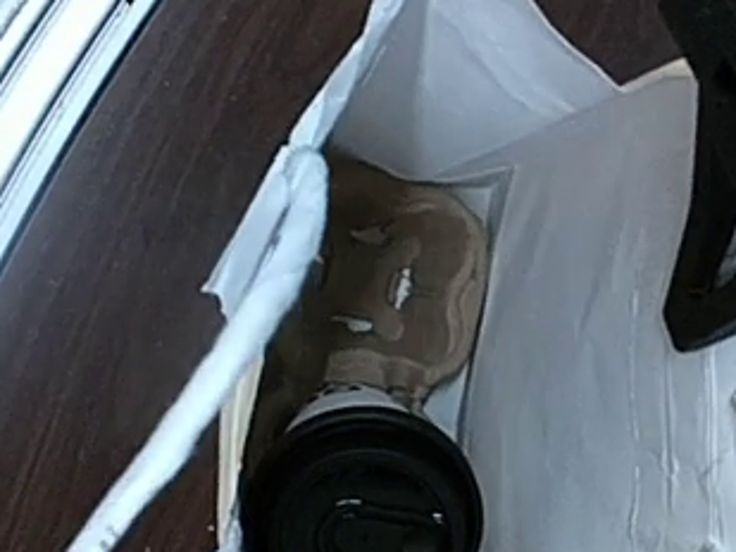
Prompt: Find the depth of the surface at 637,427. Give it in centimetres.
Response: Depth: 23.6cm.

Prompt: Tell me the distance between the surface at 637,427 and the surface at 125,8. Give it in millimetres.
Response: Around 321mm, point to point.

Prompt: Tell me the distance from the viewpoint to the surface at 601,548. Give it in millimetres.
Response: The surface at 601,548 sits about 249mm away.

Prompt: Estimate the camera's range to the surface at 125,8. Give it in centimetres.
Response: Depth: 39.3cm.

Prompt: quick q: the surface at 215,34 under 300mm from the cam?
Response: No

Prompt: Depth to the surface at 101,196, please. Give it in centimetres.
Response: Roughly 39.0cm.

